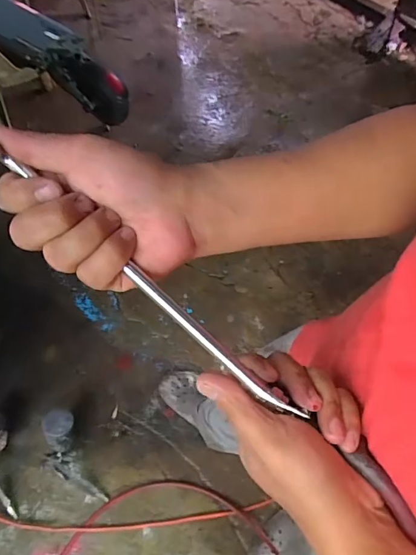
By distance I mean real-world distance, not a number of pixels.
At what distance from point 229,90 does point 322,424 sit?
6.952ft

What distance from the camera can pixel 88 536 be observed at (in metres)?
1.213

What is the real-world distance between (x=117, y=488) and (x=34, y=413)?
33.1cm

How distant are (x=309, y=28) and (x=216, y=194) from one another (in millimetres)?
2607

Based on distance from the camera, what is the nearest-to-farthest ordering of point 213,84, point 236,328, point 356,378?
point 356,378 → point 236,328 → point 213,84

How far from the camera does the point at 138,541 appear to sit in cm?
120.4

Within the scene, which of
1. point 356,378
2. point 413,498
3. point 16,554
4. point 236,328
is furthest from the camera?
point 236,328

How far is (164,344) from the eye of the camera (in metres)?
1.473

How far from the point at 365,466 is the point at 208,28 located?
2.774 meters

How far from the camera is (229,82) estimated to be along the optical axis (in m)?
2.166

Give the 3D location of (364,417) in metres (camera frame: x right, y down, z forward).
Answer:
(0.103, 0.092, 0.288)

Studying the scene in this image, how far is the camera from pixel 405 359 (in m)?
0.274

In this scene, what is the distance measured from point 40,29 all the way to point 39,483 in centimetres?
149.4

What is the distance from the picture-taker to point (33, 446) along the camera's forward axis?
131.0cm

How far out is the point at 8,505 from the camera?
4.053 feet

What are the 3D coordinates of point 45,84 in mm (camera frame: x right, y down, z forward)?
(-781, -930, 2135)

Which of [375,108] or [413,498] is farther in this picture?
[375,108]

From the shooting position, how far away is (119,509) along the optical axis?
1234mm

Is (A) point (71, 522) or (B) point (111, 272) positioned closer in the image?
(B) point (111, 272)

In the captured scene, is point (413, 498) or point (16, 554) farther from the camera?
point (16, 554)

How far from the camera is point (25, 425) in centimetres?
132.9

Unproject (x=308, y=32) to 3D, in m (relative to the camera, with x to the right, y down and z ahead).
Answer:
(0.566, -1.374, 2.436)

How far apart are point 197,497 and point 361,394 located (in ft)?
3.574
